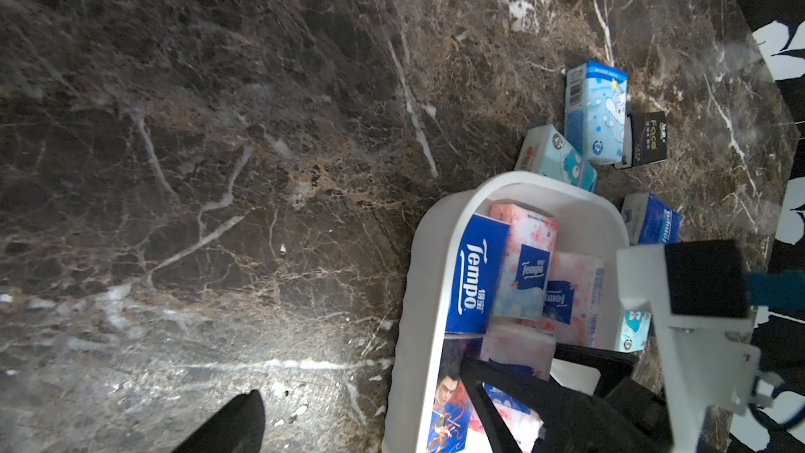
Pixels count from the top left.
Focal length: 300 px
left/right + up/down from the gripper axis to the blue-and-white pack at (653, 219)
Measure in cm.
Move 23.0 cm right and 3.3 cm down.

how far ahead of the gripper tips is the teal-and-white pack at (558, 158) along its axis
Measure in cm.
16.3 cm along the approach axis.

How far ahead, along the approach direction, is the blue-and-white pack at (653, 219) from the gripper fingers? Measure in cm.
21.5 cm in the pointing direction.

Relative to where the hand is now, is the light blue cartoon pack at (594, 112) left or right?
Pretty sure it's right.

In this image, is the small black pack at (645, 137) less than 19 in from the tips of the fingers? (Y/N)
Y

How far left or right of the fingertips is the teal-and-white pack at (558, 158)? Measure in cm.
10.0 cm right.

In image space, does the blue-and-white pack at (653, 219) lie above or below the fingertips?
In the photo, the blue-and-white pack at (653, 219) is above the fingertips.

